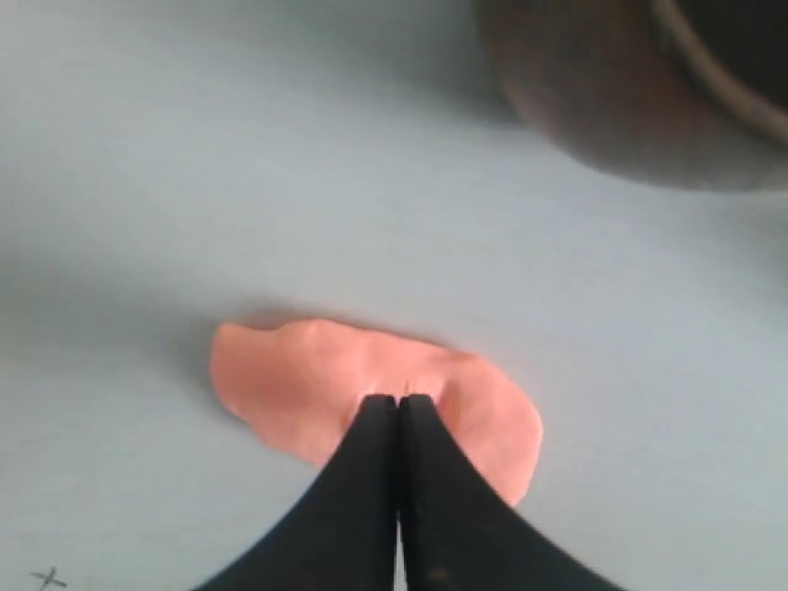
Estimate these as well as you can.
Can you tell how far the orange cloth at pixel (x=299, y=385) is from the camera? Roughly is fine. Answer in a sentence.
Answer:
Looking through the camera, the orange cloth at pixel (x=299, y=385) is about 146 millimeters away.
